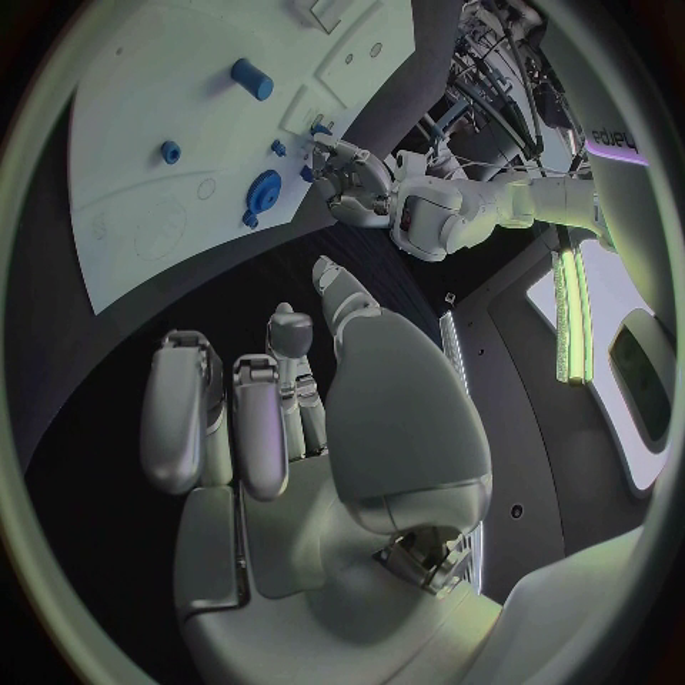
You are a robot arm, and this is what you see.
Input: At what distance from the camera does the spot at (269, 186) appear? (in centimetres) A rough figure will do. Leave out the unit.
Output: 23
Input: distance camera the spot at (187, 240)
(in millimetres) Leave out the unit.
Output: 186
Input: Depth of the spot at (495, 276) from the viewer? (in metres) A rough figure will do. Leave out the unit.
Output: 2.06
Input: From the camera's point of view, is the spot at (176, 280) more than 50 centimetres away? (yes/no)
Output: No.
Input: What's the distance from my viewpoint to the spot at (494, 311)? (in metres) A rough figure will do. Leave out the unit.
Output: 1.79
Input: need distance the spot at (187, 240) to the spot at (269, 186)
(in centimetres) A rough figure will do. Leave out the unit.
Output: 13
